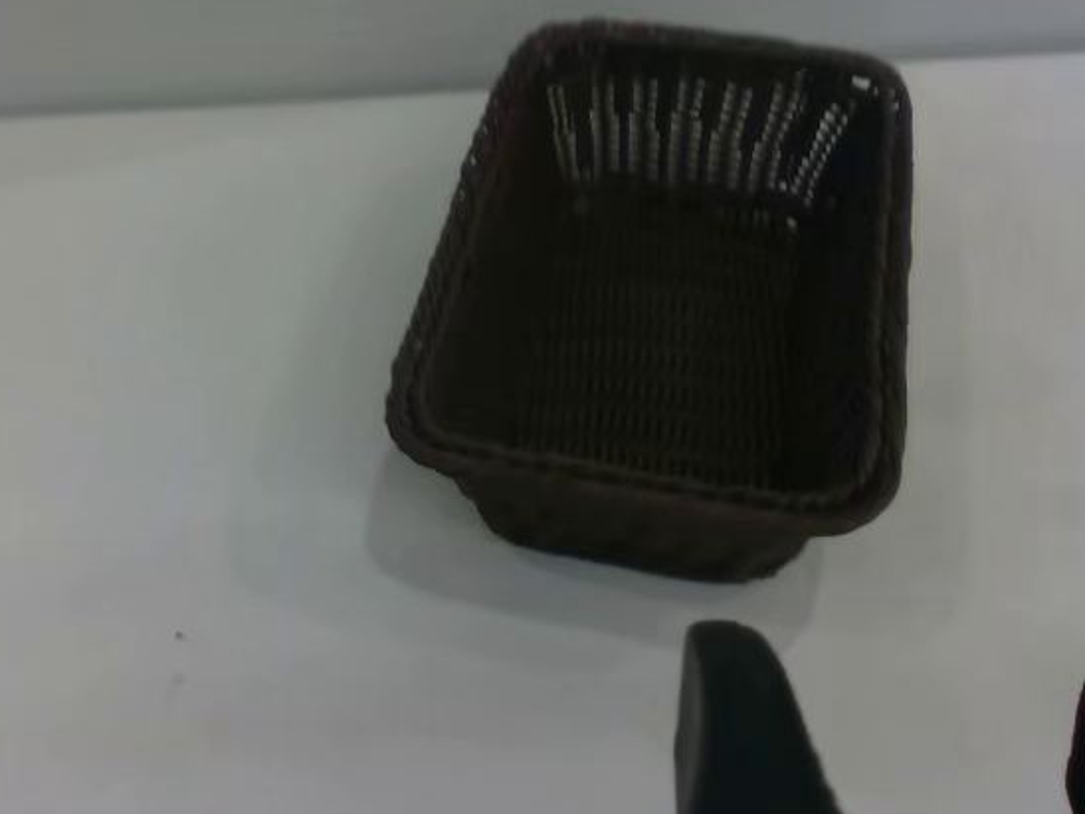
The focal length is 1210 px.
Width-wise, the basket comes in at 20 cm.
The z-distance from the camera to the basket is 61 cm.
